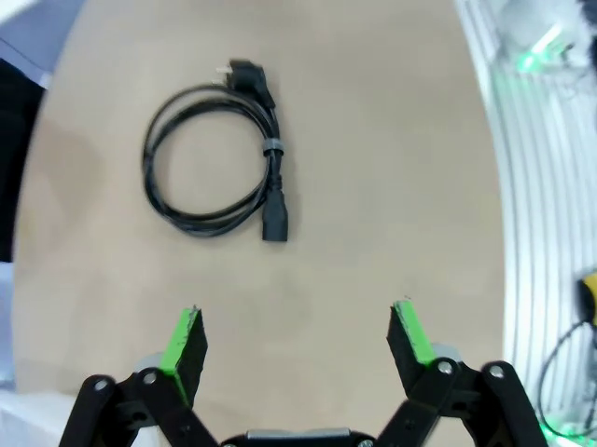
the depth at the surface at (525, 135)? Use cm.
45.8
How far is the surface at (237, 169) from where the picture was taken? Use cm.
32.9
camera to the surface at (257, 268) distance pls
Use cm.
31.2
Depth order question: does the surface at (466, 218) come after the surface at (296, 41) going away from the camera?
No.
What depth would a depth sensor at the camera report for the surface at (101, 62)? Use cm.
37.3
what depth is the surface at (400, 49) at
Use cm.
33.9
